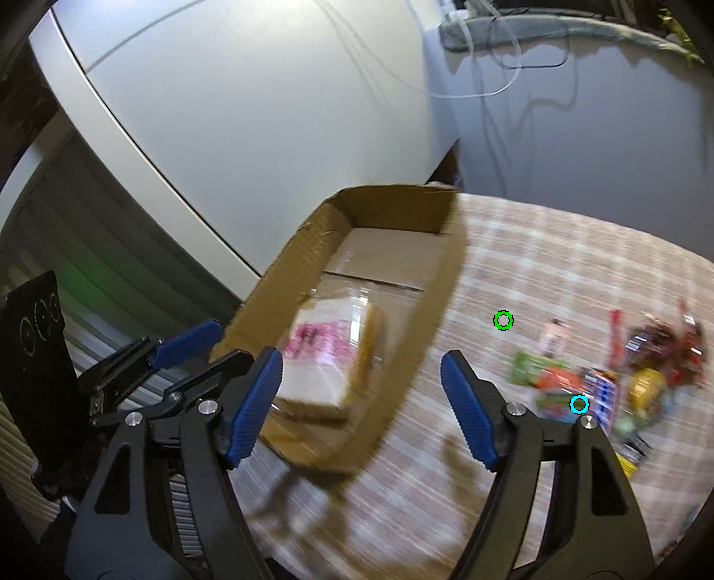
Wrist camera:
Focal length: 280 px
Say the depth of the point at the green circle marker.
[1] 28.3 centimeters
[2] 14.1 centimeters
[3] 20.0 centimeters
[3] 20.0 centimeters
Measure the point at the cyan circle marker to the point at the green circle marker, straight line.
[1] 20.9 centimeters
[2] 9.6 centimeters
[2] 9.6 centimeters
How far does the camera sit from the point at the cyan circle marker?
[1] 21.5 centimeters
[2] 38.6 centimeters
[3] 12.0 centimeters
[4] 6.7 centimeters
[3] 12.0 centimeters
